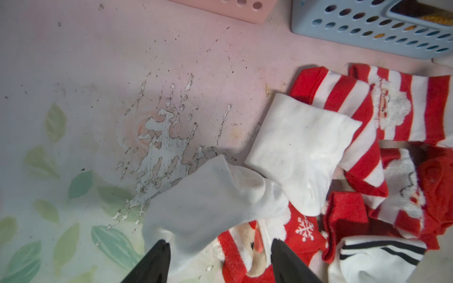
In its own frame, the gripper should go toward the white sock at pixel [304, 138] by 0.079 metres to the right and 0.030 metres up.
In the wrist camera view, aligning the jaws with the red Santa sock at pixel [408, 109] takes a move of 0.221 metres to the right and 0.045 metres up.
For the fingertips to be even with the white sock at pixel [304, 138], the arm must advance 0.078 metres.
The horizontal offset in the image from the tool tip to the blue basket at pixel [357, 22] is 0.126 metres to the right.
